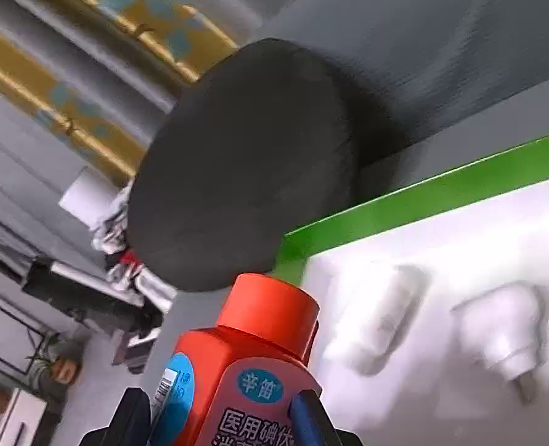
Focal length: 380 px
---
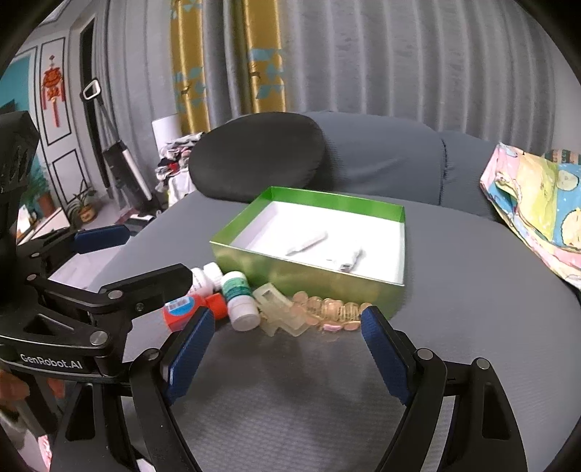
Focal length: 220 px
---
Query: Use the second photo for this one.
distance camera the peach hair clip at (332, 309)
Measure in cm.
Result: Approx. 25.3 centimeters.
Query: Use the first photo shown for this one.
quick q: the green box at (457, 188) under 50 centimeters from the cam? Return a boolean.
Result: True
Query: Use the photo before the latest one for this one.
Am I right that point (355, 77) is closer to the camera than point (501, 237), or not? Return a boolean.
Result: False
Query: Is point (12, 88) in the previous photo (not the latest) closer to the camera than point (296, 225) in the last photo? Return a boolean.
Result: False
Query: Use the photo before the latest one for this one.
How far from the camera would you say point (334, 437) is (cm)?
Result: Approx. 8.5 centimeters.
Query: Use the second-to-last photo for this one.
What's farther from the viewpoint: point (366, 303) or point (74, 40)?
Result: Point (74, 40).
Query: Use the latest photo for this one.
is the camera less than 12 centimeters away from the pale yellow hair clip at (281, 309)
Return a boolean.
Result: False
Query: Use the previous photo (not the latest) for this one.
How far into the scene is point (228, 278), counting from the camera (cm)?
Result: Approx. 48.5 centimeters.
